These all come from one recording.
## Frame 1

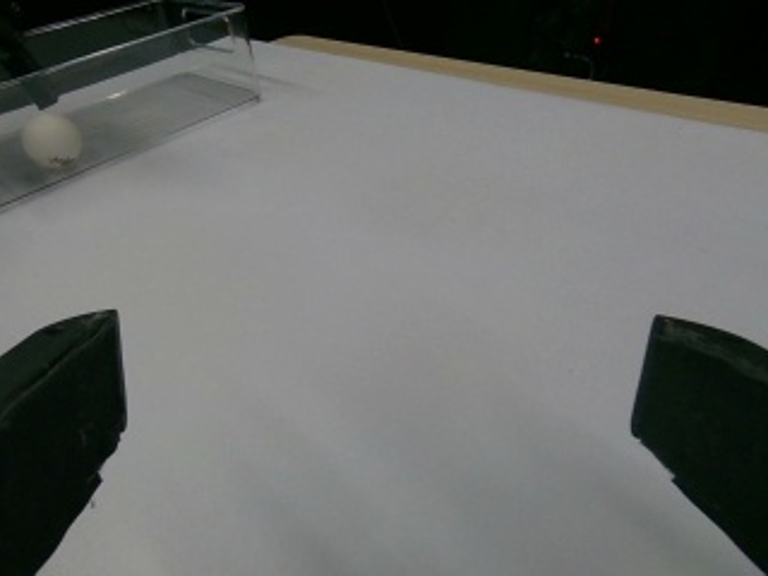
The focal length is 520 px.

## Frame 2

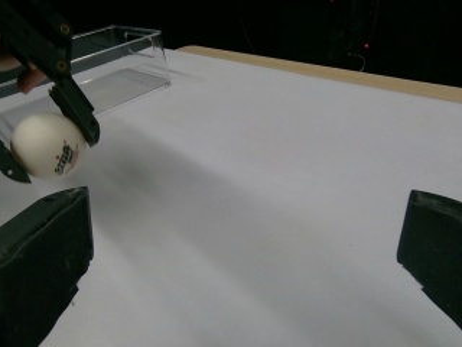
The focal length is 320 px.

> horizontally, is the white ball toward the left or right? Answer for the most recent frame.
left
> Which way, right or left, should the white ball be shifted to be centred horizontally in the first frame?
right
